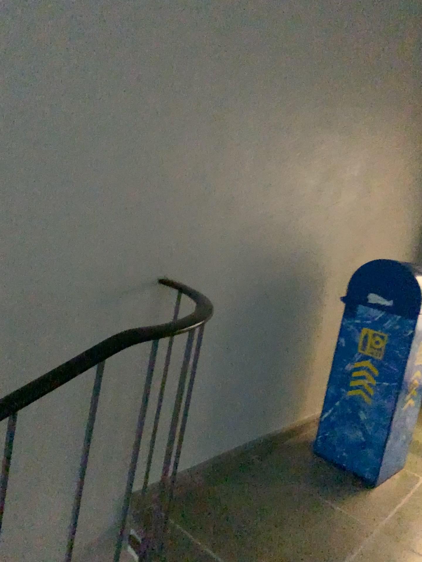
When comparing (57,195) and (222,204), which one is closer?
(57,195)

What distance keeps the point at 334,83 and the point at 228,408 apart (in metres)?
1.60

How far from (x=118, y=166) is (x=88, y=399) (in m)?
0.75

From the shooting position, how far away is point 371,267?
2.32 meters

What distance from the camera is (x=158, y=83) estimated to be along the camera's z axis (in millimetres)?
1448

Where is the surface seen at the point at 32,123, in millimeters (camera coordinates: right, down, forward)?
(-448, -384, 1188)

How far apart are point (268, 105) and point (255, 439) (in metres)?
1.63

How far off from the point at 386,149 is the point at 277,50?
4.24 ft

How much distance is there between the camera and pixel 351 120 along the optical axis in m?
2.41

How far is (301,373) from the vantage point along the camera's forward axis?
2688mm

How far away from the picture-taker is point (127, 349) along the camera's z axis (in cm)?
158

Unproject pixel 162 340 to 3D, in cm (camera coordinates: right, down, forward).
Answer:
(-16, 22, 161)

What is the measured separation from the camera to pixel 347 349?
2410 millimetres

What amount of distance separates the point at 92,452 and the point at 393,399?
57.2 inches

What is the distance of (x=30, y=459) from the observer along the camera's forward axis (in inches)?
55.8

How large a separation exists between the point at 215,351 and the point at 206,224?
1.85ft

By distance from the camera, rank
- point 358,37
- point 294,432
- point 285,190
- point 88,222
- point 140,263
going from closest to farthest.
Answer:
point 88,222
point 140,263
point 285,190
point 358,37
point 294,432

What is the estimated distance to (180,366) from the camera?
1.67m

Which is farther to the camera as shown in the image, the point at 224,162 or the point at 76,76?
the point at 224,162

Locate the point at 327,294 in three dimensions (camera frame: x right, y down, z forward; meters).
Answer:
(0.67, 0.11, 2.67)

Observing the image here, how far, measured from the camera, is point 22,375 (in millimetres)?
1312

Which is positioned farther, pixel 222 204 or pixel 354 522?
pixel 354 522

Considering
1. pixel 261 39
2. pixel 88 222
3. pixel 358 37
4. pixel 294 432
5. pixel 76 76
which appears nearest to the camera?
pixel 76 76
